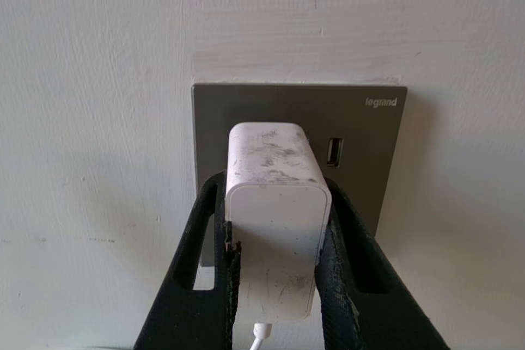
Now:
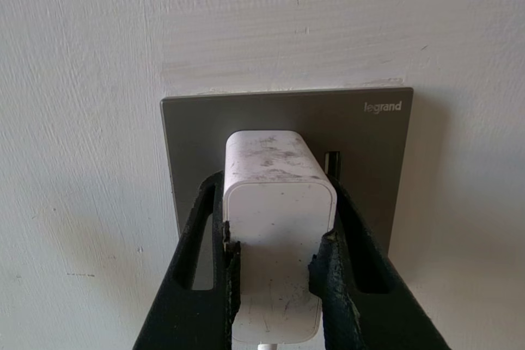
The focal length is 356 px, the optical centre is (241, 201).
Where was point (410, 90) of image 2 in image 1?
[405, 88]
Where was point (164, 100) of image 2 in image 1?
[195, 86]
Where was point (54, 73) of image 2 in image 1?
[95, 55]
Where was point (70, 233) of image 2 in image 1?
[96, 201]
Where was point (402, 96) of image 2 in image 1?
[398, 94]
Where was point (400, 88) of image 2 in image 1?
[396, 87]
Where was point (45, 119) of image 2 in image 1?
[83, 96]
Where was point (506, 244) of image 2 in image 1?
[476, 226]
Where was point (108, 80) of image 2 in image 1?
[144, 64]
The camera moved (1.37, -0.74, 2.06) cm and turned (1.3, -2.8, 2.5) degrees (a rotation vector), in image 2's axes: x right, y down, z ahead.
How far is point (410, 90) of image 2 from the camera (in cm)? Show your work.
Match in image 1: (405, 88)
Lens distortion: small
Without the rotation = (405, 88) rotated by (-1.3, 2.8, -2.5) degrees = (420, 87)
Shift in x = 420 - 410 = 10 px
Pixels from centre = 420 - 241 = 179 px
Depth = (focal length * move right - pixels from centre * move ahead) / shift = (356 * 1.37 - 179 * 2.06) / 10 = (487.72 - 368.74) / 10 = 118.98 / 10 = 11.9 cm
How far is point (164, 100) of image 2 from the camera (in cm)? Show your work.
Match in image 1: (195, 86)
Lens distortion: small
Without the rotation = (195, 86) rotated by (-1.3, 2.8, -2.5) degrees = (208, 97)
Shift in x = 208 - 164 = 44 px
Pixels from centre = 208 - 241 = -33 px
Depth = (focal length * move right - pixels from centre * move ahead) / shift = (356 * 1.37 - (-33) * 2.06) / 44 = (487.72 - (-67.98)) / 44 = 555.7 / 44 = 12.6 cm
